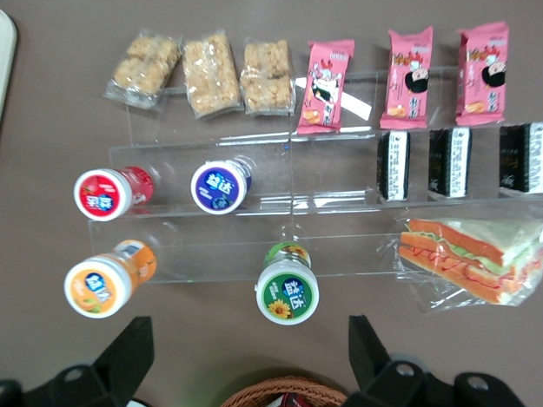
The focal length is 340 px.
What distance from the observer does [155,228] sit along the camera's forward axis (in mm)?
529

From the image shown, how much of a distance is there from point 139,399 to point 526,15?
84.3cm

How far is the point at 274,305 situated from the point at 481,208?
24.6cm

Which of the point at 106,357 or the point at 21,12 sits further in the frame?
the point at 21,12

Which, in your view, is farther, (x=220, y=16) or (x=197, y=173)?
(x=220, y=16)

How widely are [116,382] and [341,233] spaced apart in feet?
1.432

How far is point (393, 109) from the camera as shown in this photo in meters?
0.421

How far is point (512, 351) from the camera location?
52.5 centimetres

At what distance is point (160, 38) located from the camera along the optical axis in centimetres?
47.1

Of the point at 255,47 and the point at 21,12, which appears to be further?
the point at 21,12

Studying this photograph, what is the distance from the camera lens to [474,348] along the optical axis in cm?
52.8

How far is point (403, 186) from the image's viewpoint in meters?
0.358

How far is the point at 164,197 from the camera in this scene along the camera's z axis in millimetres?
522

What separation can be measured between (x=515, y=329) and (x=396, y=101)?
413 mm

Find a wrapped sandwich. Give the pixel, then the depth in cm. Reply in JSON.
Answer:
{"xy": [470, 257], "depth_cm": 27.7}

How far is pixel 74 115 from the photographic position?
0.513 metres

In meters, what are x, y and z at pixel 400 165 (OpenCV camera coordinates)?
(0.137, -0.041, 0.354)

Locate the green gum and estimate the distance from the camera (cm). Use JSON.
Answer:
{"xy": [287, 289], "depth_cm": 29.0}

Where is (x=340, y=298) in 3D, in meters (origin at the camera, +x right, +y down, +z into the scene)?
(0.109, 0.151, 0.530)
